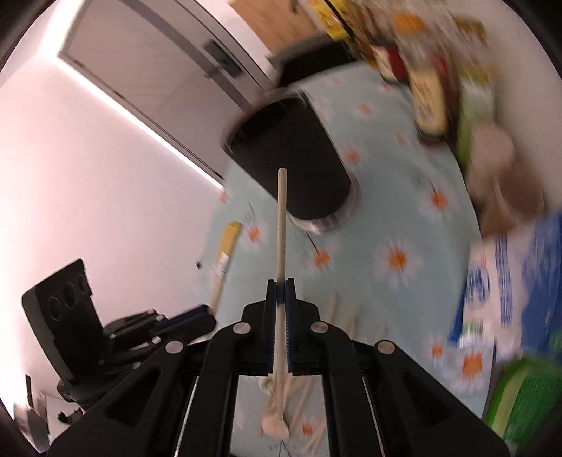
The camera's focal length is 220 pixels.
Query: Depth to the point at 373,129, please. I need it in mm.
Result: 327 mm
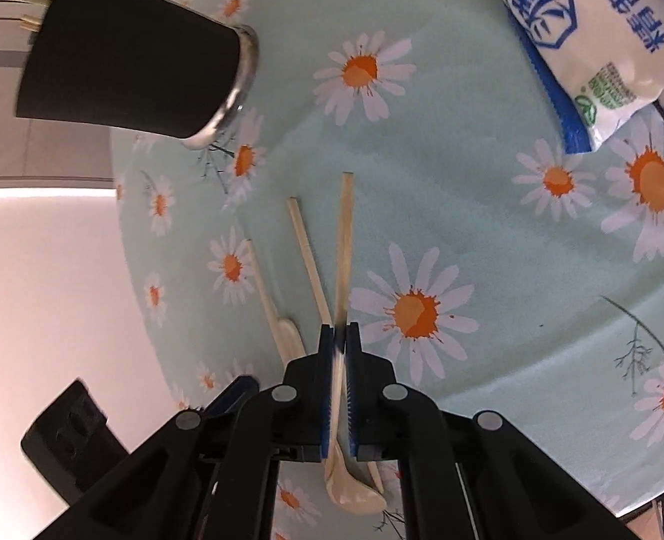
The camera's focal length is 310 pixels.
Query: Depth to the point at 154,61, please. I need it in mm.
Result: 133 mm
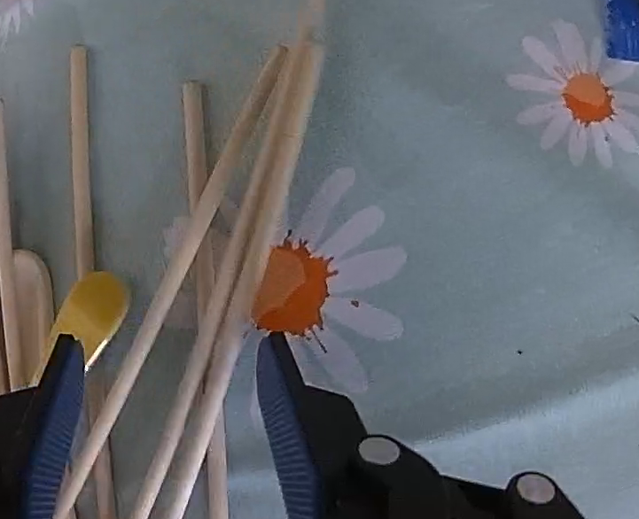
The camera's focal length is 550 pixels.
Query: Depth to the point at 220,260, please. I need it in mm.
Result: 141 mm
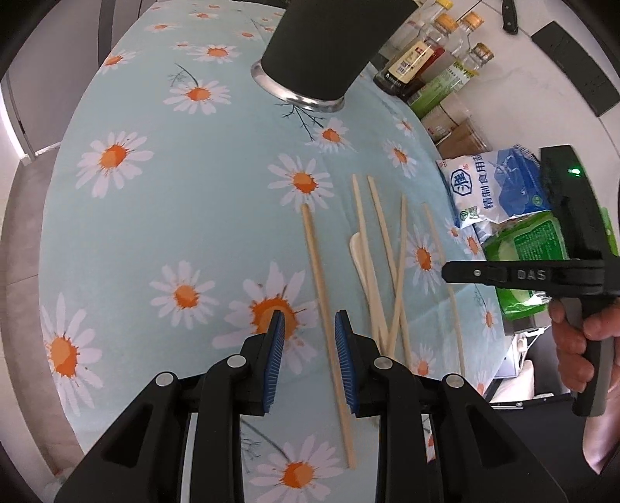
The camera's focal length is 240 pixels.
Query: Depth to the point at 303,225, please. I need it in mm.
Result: 164 mm
